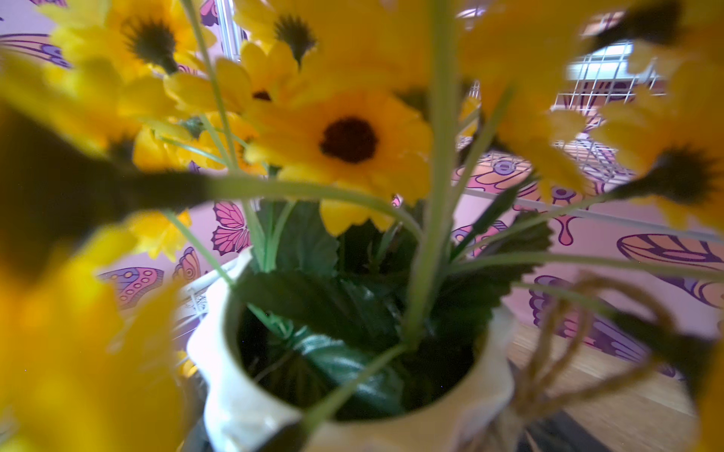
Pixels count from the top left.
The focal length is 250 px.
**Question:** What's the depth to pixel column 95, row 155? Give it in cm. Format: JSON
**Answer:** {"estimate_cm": 4.1}

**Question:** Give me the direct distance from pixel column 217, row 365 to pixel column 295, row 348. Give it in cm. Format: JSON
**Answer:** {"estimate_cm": 2.5}

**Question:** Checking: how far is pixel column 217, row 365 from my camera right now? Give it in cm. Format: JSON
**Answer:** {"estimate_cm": 7.1}

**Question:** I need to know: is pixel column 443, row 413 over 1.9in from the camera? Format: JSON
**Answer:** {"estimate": true}

